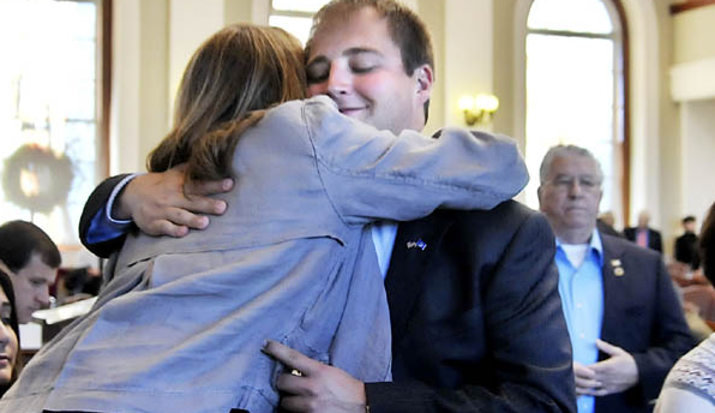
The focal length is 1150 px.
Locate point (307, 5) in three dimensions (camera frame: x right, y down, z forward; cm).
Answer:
(-56, -226, 1296)

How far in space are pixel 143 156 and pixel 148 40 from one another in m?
1.22

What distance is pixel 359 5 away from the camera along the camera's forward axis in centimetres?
198

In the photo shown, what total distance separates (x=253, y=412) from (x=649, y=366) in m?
2.12

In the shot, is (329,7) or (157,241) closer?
(157,241)

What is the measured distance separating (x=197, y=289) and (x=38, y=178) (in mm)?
10915

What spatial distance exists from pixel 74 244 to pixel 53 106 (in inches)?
59.6

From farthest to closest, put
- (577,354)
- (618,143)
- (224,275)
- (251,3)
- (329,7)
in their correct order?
(618,143) > (251,3) > (577,354) > (329,7) > (224,275)

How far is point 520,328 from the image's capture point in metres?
1.63

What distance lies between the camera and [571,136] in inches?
564

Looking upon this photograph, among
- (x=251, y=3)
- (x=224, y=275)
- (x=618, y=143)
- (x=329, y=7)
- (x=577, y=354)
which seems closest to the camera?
(x=224, y=275)

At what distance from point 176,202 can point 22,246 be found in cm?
216

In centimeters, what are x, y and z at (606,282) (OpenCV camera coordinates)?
(77, 24, 356)

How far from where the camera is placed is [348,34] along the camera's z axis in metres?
1.96

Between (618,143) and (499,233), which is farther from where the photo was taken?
(618,143)

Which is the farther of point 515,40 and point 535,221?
point 515,40

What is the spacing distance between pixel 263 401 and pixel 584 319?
2159 millimetres

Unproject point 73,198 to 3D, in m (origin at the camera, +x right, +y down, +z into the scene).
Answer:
(-2.97, -0.08, 12.10)

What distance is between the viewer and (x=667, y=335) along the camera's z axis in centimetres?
356

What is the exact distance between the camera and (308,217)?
159cm

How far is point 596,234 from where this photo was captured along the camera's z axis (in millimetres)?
3695

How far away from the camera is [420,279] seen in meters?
1.66

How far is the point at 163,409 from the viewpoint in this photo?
1473mm
